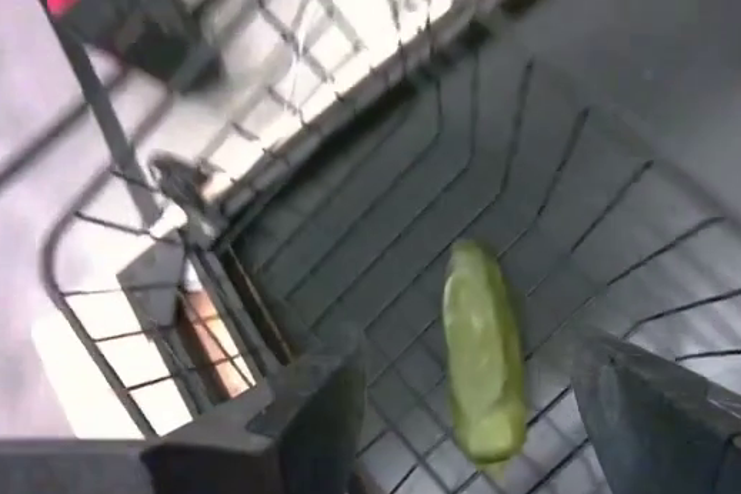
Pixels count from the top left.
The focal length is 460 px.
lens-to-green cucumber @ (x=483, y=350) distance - 25.0 centimetres.
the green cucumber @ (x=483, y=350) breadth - 4.2 centimetres.
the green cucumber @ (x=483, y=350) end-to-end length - 13.9 centimetres.
